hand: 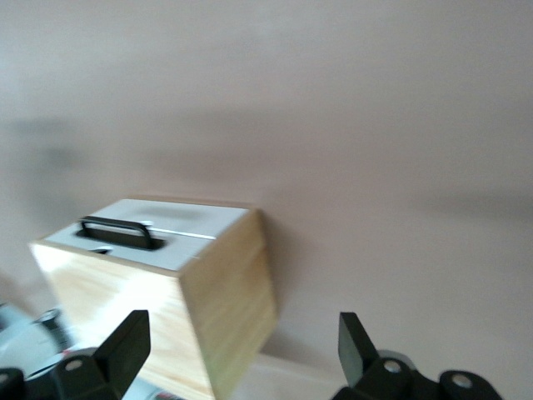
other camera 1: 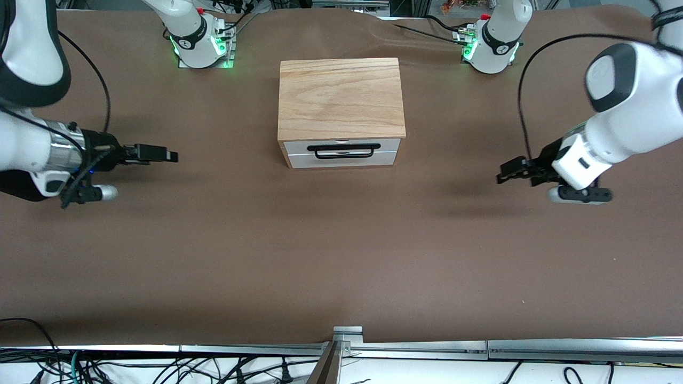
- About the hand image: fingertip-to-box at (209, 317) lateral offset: Left by 7.0 cm.
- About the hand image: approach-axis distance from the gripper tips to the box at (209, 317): 27.8 cm.
